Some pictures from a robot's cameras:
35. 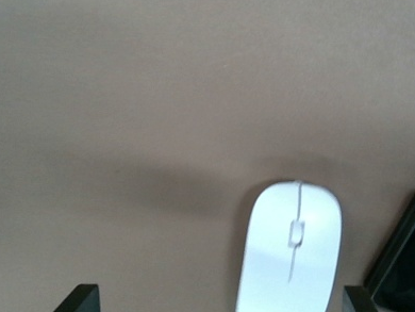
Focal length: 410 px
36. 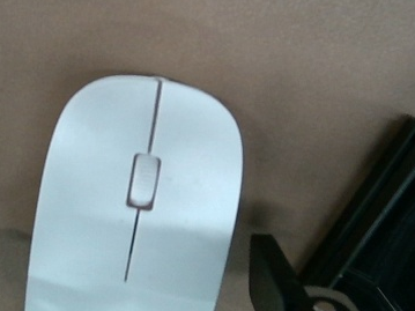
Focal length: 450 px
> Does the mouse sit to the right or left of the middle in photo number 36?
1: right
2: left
2
